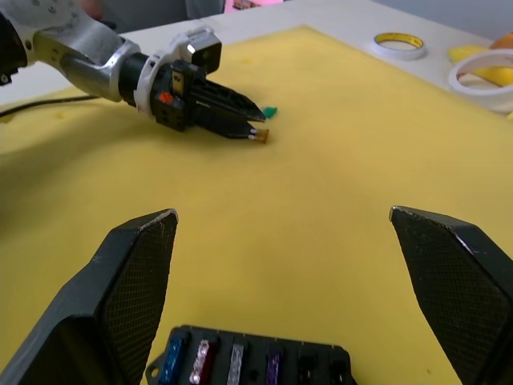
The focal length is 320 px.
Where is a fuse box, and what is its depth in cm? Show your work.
Position in the image: (249, 356)
Edge pixels: (160, 354), (349, 354)
Size in the image = 349 - 160 = 189 px
Real size ≈ 9.6 cm
Distance = focal length * real size / size in the image = 320 * 9.6 / 189 = 16.3 cm
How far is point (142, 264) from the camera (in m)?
0.07
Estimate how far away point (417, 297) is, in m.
0.09
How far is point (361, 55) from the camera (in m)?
0.48
